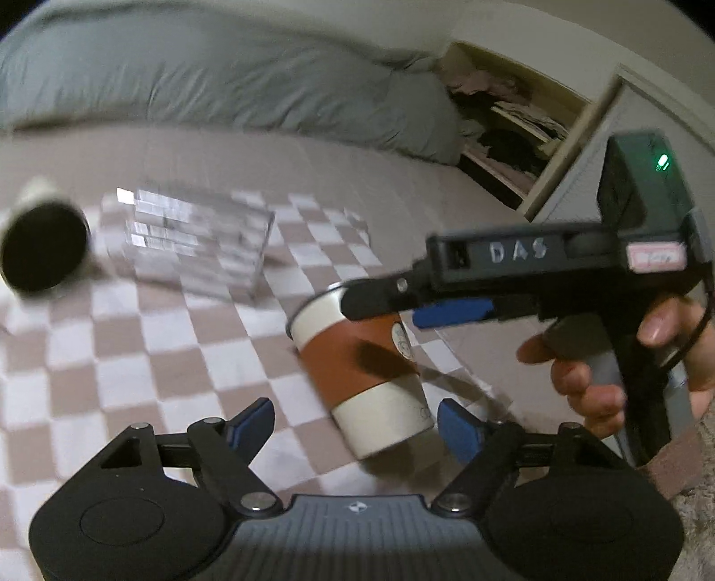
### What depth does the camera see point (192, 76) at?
~603 mm

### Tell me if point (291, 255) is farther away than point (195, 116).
no

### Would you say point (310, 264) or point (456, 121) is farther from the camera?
point (456, 121)

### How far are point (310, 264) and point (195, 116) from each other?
~694 mm

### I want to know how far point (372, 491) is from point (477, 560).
~185 mm

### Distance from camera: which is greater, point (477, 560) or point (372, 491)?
point (372, 491)

